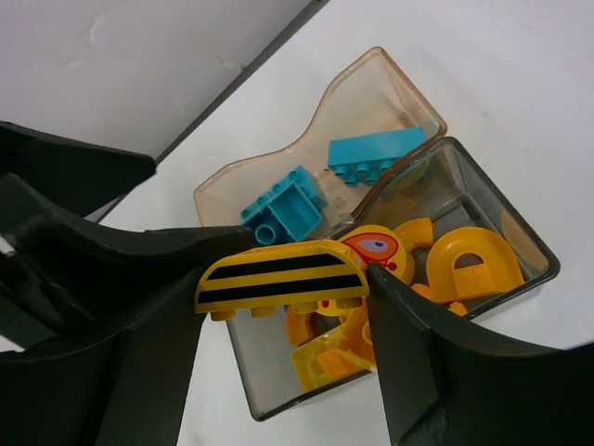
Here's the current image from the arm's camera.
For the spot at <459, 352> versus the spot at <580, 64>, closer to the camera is the spot at <459, 352>.
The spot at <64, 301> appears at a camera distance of 10 cm.
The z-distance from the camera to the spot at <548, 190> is 21 cm.
